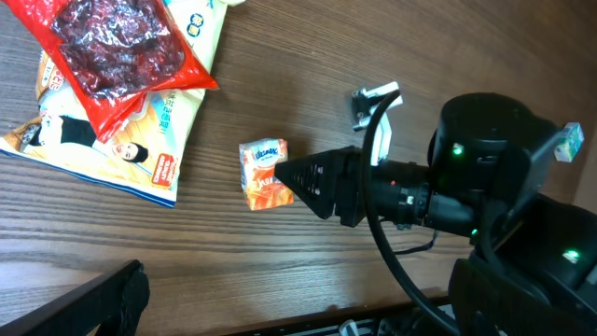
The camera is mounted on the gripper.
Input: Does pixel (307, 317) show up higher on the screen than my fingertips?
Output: No.
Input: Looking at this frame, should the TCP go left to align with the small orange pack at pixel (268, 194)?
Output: Yes.
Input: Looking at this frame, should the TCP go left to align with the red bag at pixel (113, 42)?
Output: Yes.
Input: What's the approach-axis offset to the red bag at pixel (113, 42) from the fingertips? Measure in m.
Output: Counting only the direction the gripper points, the red bag at pixel (113, 42) is ahead of the jaw tips by 0.169 m.
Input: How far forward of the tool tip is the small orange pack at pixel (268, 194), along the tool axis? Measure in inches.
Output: The gripper's remaining advance to be level with the small orange pack at pixel (268, 194) is 8.6 in.
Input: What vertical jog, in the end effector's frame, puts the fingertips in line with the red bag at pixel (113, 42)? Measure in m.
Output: The up/down offset of the red bag at pixel (113, 42) from the tool axis, in the tool frame, is 0.059 m up.
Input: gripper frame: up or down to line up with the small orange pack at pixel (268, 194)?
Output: To aim directly at the small orange pack at pixel (268, 194), the end effector must shift, in its own frame, down.
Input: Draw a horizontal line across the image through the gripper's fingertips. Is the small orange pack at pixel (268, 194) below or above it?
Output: The small orange pack at pixel (268, 194) appears above the gripper's fingertips in the image.
